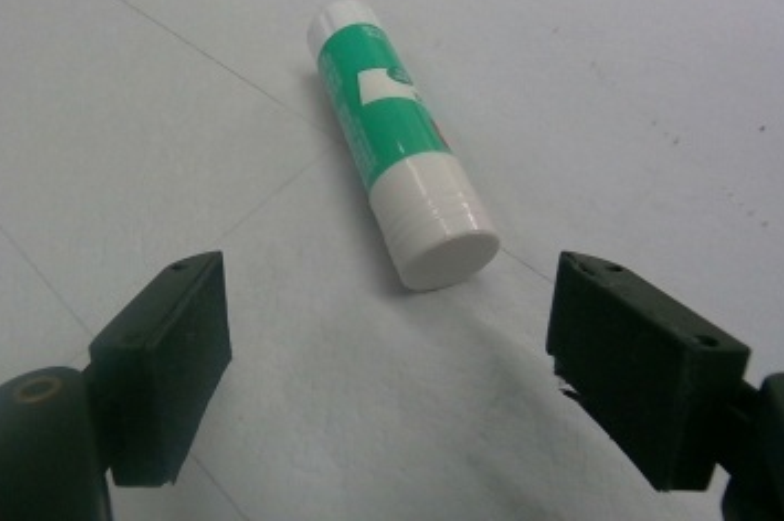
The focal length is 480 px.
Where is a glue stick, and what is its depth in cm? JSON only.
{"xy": [438, 232], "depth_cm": 10.9}
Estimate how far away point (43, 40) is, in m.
0.19
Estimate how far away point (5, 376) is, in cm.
12.0
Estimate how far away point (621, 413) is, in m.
0.08
